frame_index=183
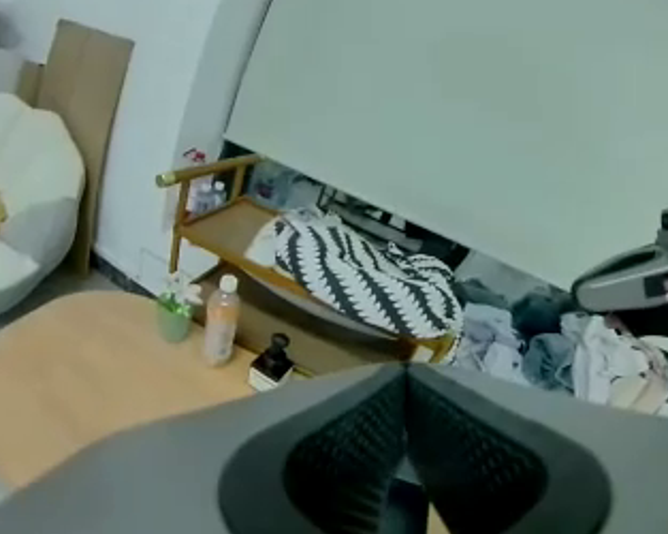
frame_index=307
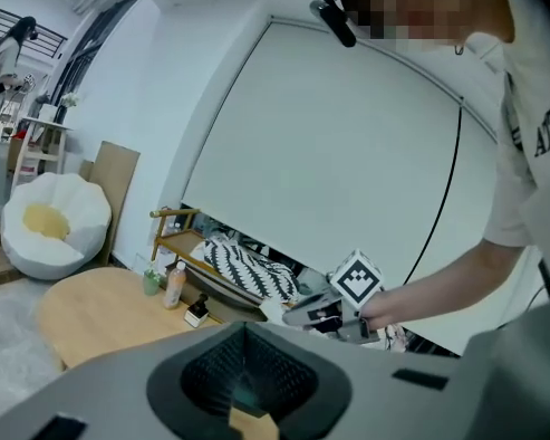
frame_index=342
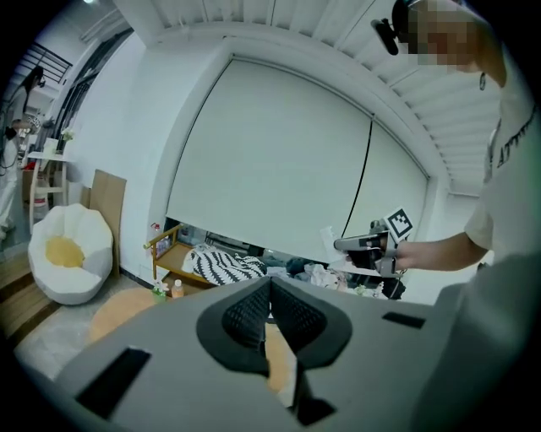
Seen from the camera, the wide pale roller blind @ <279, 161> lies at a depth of 42.5 inches.
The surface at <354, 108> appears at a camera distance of 41.7 inches.
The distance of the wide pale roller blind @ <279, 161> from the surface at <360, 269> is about 65.8 inches.
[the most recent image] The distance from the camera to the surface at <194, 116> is 35.4 inches.
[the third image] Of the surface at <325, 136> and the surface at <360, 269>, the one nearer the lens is the surface at <325, 136>.
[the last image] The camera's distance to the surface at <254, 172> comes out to 42.2 inches.
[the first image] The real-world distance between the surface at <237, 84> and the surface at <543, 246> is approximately 49.9 inches.
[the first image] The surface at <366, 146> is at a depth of 40.6 inches.
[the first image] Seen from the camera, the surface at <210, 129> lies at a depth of 44.2 inches.
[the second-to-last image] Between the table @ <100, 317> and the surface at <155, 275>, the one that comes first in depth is the table @ <100, 317>.
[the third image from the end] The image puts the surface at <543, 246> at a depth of 37.7 inches.
